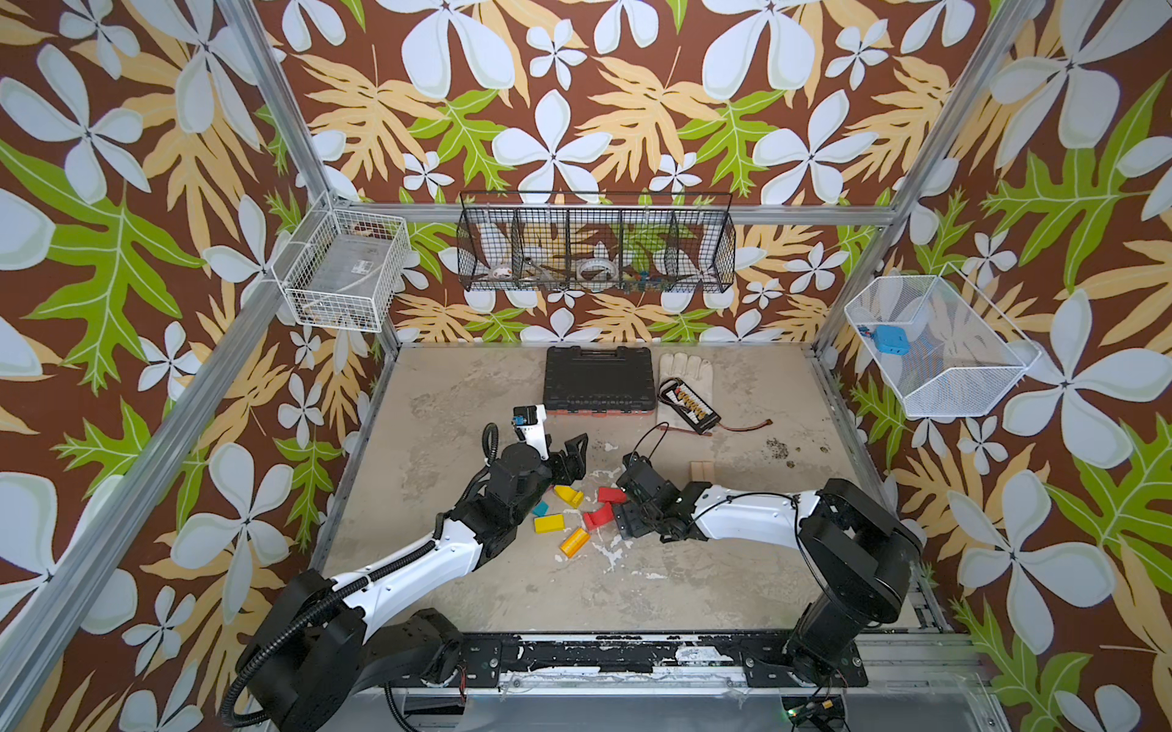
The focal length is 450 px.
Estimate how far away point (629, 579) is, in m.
0.848
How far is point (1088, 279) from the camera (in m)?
0.591
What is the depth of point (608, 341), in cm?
127.0
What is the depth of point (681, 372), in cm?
115.3
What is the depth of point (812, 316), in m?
1.195
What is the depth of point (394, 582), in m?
0.482
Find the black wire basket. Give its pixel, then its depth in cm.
(531, 241), 99.2 cm
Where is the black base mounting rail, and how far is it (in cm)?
(483, 659), 75.5 cm
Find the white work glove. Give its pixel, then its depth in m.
(697, 374), 1.149 m
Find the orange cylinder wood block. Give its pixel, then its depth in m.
(573, 545), 0.875 m
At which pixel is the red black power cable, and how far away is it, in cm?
(768, 421), 107.1 cm
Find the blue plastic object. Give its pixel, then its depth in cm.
(889, 339), 87.5 cm
